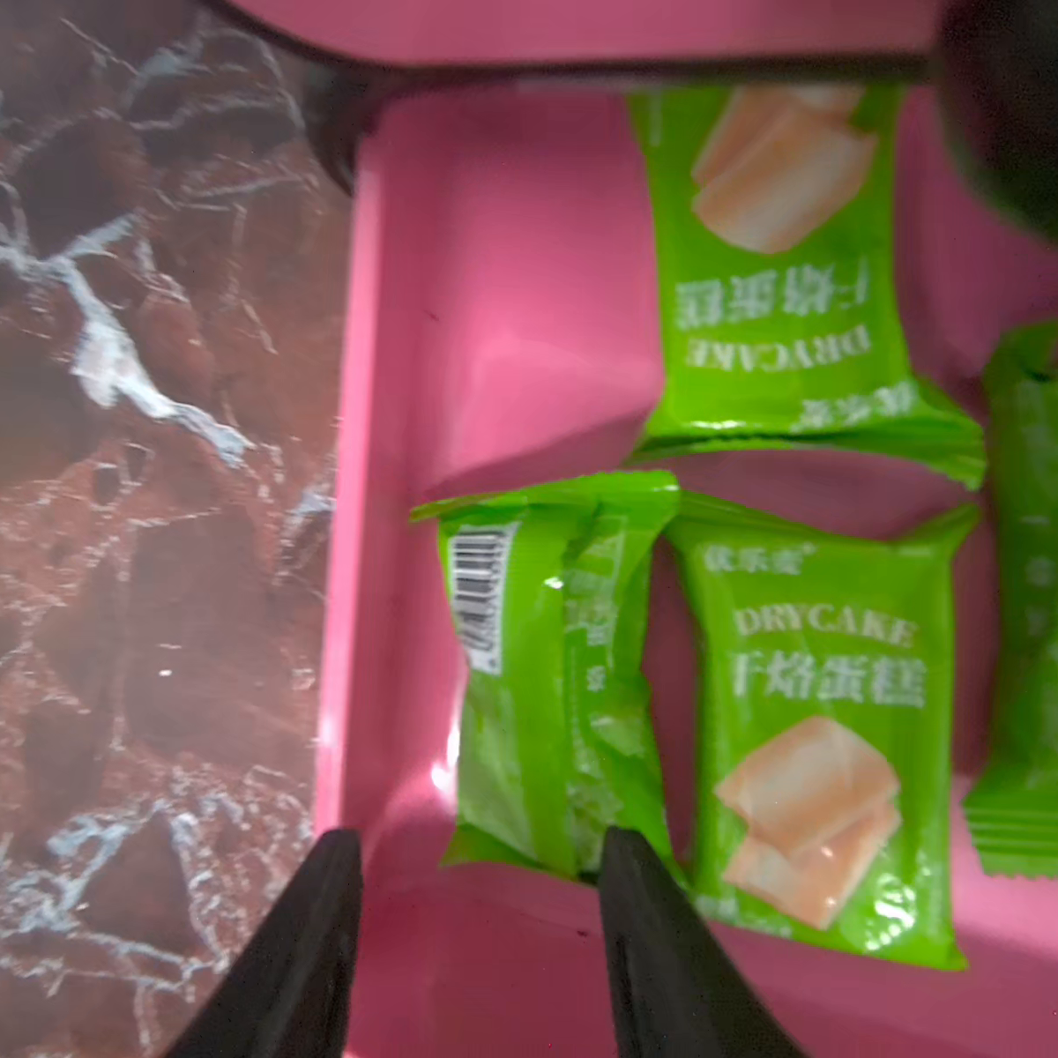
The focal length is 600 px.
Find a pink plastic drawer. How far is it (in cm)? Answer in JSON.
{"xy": [501, 336], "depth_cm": 12.6}
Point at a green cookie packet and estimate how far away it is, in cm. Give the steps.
Pixel: (823, 614)
Edge pixels: (811, 943), (821, 532)
Size in pixels = sqrt((821 - 811)^2 + (943 - 532)^2) = 411 px
Actual size ≈ 6.6 cm
Distance = focal length * actual size / size in pixels = 600 * 6.6 / 411 = 9.6 cm
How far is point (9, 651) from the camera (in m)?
0.187
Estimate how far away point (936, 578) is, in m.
0.097
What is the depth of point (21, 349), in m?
0.186
